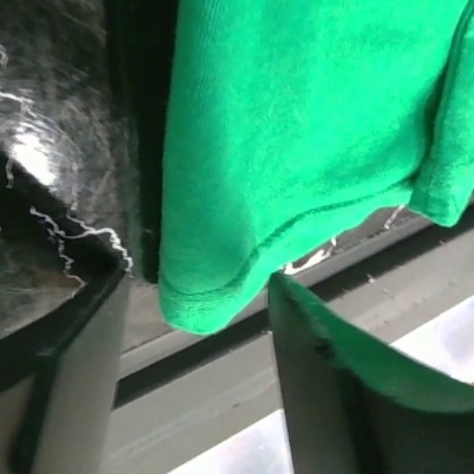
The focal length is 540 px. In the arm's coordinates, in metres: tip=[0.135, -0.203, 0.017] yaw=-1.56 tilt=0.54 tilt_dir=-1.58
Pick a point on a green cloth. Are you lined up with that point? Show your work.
Green cloth: pixel (395, 35)
Where the gripper would land: (192, 282)
Offset right in the picture ≈ 0.061 m
Offset up in the picture ≈ 0.054 m
Picture right, in the arm's axes = (cos(yaw), sin(yaw)) = (cos(-1.56), sin(-1.56)) = (0.011, -1.000)
Picture up, in the arm's axes = (-sin(yaw), cos(yaw)) = (1.000, 0.011)
Move = offset right · picture right + offset up · picture up = 0.061 · (0.011, -1.000) + 0.054 · (1.000, 0.011) = (0.055, -0.060) m
Goal = tip + move = (0.135, -0.203) + (0.055, -0.060) = (0.190, -0.263) m
Length of the move = √(0.055² + (-0.060)²) = 0.081 m
Lined up (within 0.02 m)? 0.081 ≥ 0.02, so no
